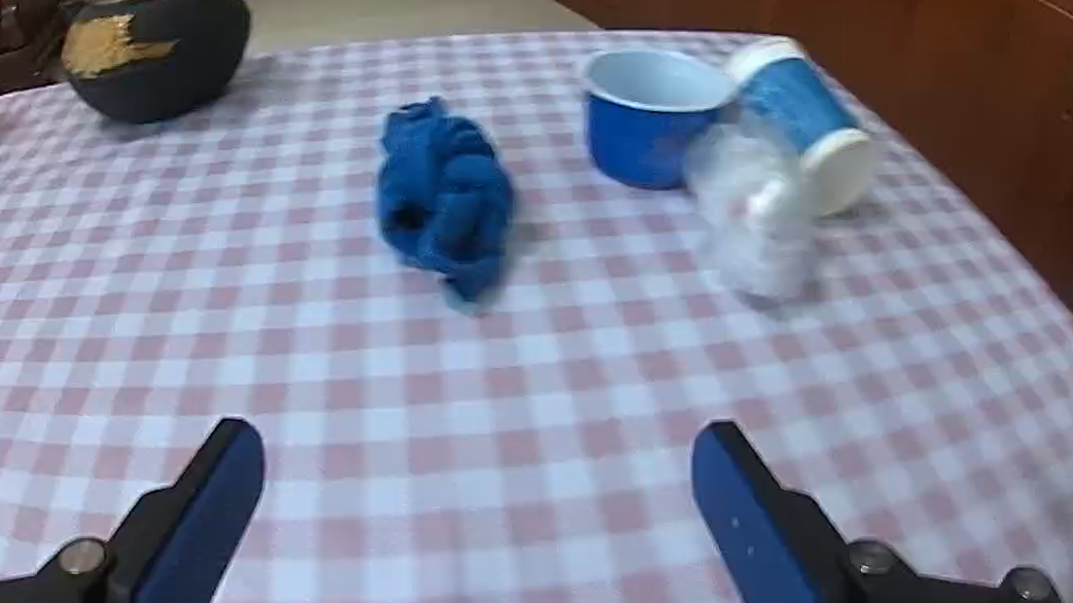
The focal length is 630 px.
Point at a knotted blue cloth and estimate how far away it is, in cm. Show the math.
Pixel: (440, 192)
Endpoints: (378, 192), (513, 204)
Span in the image = √((513 − 378)² + (204 − 192)²) = 136 px
True span ≈ 6.1 cm
Distance from the camera = focal length × true span / span in the image = 630 × 6.1 / 136 = 28.3 cm
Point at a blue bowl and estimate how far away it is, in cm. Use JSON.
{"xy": [630, 122], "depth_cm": 29.5}
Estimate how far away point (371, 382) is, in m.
0.22
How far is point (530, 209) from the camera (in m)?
0.31
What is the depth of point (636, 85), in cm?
34.3
